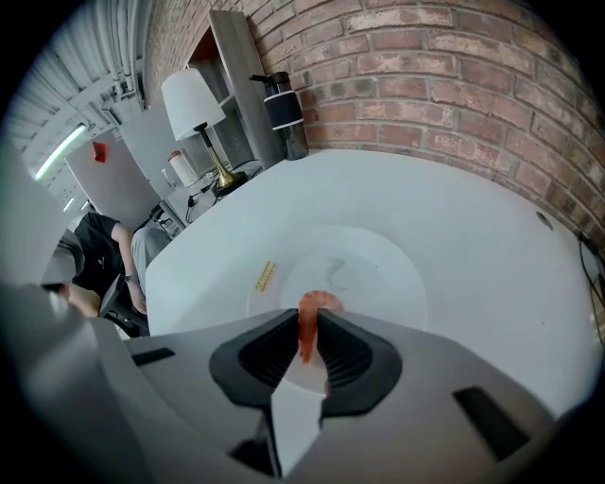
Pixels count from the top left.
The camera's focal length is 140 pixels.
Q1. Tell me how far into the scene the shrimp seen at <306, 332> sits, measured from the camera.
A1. It's 10 cm away.

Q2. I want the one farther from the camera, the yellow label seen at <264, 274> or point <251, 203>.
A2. Point <251, 203> lies farther out.

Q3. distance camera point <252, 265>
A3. Roughly 16 cm from the viewpoint.

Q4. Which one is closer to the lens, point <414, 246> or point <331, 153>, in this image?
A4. Point <414, 246> is nearer.

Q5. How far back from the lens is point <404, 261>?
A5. Somewhere near 11 cm.

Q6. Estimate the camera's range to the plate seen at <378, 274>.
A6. 12 cm or so.

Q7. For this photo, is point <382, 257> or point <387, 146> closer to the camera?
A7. The nearer one is point <382, 257>.

